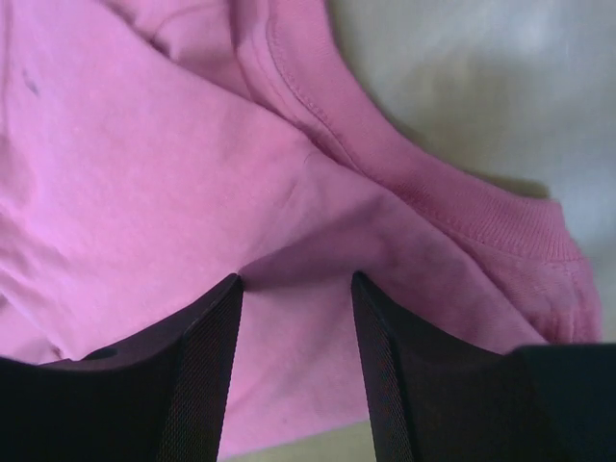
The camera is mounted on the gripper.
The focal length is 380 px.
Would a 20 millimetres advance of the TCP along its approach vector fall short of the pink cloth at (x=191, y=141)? yes
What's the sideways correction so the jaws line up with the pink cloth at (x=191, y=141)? 4.4 centimetres left
